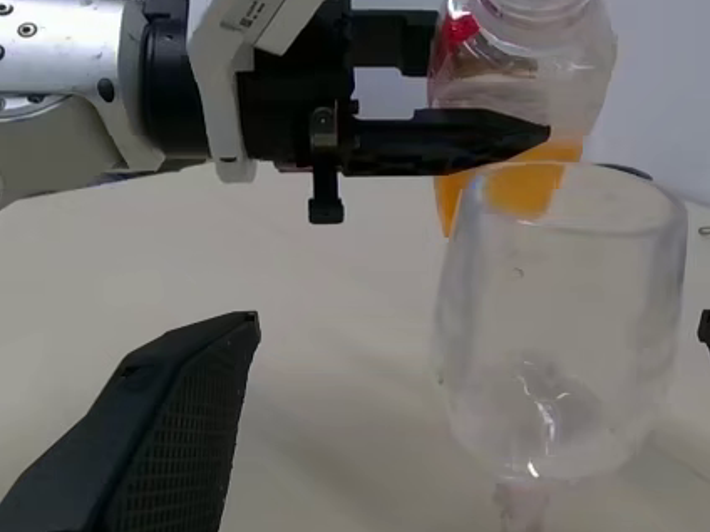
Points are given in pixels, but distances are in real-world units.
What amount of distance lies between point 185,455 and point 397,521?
239 mm

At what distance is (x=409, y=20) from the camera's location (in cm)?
23.7

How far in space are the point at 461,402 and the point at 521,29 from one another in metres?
0.12

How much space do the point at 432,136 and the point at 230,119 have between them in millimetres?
66

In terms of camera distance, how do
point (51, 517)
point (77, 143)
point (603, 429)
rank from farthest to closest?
point (77, 143) > point (603, 429) > point (51, 517)

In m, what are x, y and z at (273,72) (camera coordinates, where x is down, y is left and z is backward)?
(-0.061, 0.025, -0.210)

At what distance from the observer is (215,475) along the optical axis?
83mm

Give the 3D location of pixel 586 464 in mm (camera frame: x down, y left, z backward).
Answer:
(56, -65, -180)

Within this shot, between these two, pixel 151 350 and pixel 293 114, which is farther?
pixel 293 114

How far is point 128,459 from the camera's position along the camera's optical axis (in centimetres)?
6.3

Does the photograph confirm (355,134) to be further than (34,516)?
Yes

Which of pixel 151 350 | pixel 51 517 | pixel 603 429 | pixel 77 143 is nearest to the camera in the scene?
pixel 51 517

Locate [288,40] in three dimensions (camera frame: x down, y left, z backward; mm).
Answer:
(-64, 18, -190)

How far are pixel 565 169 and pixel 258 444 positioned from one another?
224 mm

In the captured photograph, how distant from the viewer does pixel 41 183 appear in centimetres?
23.8

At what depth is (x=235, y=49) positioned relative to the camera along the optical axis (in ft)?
0.63

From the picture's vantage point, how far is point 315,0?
175 mm

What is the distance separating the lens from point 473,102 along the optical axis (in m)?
0.22

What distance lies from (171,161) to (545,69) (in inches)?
5.43

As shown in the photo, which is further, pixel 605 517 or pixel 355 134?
pixel 605 517

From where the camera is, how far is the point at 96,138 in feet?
0.77

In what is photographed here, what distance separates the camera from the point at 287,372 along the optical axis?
1.298ft

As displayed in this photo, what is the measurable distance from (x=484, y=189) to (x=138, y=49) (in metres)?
0.13
